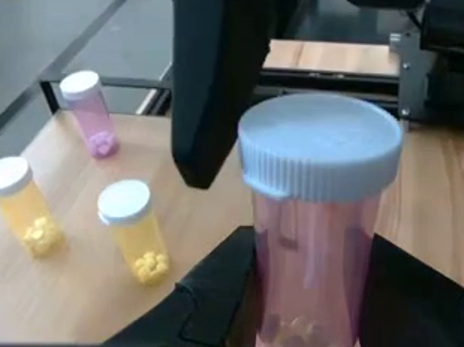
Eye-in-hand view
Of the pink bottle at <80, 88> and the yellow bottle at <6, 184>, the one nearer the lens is the yellow bottle.
